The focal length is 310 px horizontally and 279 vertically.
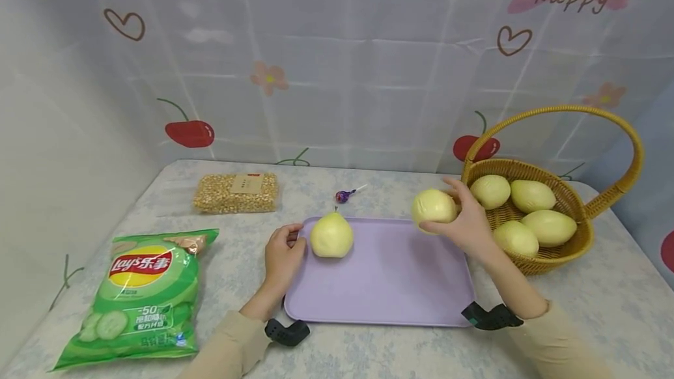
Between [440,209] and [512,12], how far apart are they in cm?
34.8

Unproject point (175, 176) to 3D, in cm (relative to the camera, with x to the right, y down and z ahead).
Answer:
(-36.2, -3.3, 72.0)

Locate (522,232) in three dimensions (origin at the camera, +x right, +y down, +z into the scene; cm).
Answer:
(30.9, 8.0, 50.1)

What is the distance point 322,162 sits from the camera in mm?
737

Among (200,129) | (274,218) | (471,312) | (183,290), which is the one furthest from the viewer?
(200,129)

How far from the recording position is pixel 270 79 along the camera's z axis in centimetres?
57.8

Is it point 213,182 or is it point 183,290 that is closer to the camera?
point 183,290

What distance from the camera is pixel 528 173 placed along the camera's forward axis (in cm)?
61.9

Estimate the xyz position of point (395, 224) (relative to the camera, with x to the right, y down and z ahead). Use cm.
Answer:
(11.4, 7.7, 60.3)

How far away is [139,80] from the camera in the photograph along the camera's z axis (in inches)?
23.01

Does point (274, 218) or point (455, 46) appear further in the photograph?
point (274, 218)

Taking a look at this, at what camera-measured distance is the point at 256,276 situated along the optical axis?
0.536 meters

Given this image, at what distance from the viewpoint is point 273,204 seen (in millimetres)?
624

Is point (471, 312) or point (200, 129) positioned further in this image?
point (200, 129)

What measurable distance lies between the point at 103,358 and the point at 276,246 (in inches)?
10.27

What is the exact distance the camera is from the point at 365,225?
597 mm

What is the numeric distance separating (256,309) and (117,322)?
0.562ft

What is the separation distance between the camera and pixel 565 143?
61.6cm

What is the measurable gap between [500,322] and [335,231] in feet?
0.905

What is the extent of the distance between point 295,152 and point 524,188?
49.3 cm

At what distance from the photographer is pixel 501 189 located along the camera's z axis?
586 millimetres

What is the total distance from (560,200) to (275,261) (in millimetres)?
556

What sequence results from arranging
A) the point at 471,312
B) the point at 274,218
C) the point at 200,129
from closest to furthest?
the point at 471,312 → the point at 274,218 → the point at 200,129
